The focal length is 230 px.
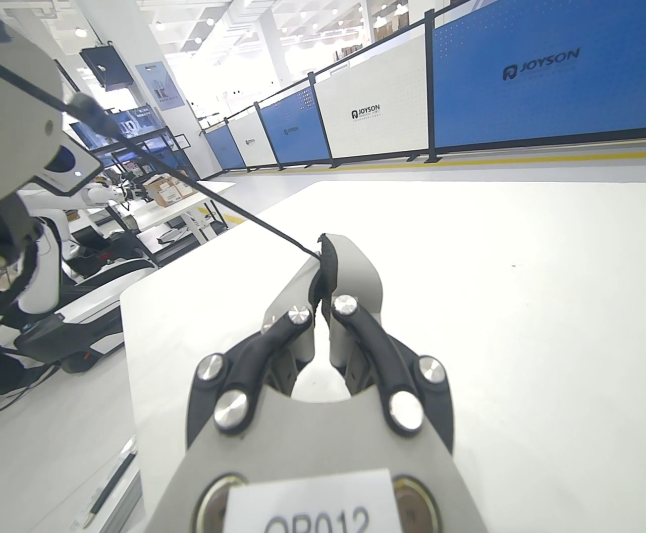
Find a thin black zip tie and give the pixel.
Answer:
(254, 219)

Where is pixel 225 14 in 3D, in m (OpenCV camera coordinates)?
(-1.837, -3.859, 3.684)

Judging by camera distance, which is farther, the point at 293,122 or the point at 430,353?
the point at 293,122

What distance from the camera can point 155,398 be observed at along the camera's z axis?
0.781ft

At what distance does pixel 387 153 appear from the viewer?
1982mm

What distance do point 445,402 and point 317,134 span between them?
8.710ft

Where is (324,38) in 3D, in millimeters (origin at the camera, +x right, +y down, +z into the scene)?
(-252, -3877, 4124)

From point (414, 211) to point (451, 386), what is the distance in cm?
27.0

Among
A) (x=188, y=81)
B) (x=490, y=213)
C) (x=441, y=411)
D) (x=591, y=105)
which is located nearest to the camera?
(x=441, y=411)

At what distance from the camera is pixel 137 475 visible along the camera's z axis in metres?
0.691

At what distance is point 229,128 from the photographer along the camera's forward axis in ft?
10.751

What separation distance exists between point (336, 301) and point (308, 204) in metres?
0.454

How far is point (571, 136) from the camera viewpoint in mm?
1186

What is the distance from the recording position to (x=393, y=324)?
23.0cm

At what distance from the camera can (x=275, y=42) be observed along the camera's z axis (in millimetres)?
3945

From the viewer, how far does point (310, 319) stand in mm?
81

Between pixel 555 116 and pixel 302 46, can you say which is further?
pixel 302 46

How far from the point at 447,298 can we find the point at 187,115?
405.0 centimetres
